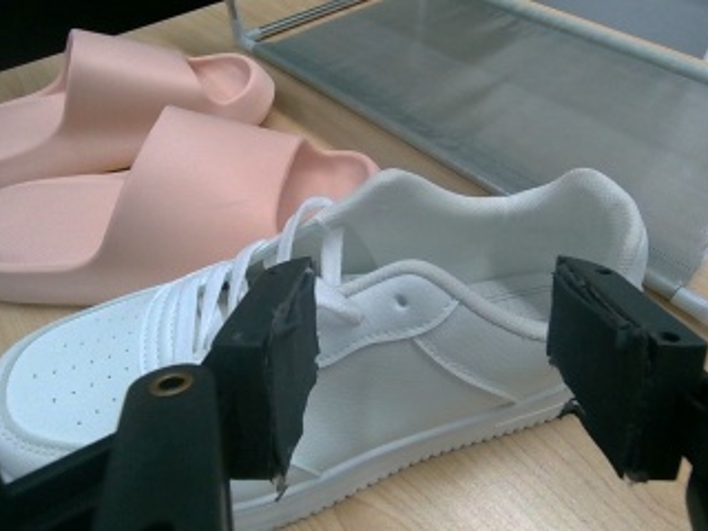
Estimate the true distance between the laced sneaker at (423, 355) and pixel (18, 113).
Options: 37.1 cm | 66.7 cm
37.1 cm
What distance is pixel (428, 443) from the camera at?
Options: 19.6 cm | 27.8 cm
19.6 cm
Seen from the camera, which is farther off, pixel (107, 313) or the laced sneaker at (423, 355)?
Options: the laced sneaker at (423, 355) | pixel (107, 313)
pixel (107, 313)
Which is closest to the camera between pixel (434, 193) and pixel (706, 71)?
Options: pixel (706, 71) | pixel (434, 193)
pixel (434, 193)
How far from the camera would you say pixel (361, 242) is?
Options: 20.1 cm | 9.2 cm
20.1 cm
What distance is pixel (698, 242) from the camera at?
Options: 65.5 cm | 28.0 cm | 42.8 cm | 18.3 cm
28.0 cm
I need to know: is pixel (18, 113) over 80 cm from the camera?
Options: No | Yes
No
